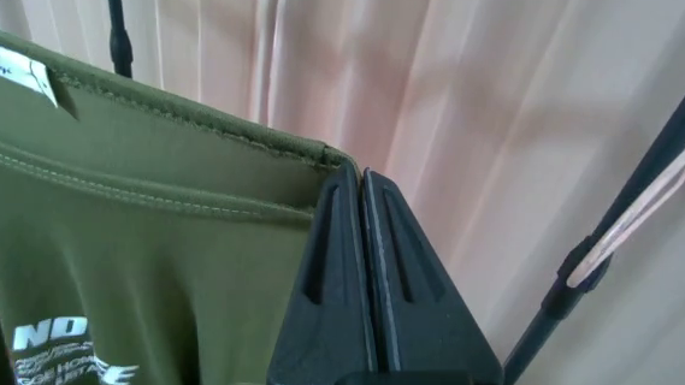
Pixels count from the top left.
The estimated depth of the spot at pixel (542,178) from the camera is 662 mm.
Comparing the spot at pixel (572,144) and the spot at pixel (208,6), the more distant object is the spot at pixel (208,6).
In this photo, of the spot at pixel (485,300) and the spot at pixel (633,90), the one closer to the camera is the spot at pixel (633,90).
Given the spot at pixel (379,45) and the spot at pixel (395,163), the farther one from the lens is the spot at pixel (395,163).
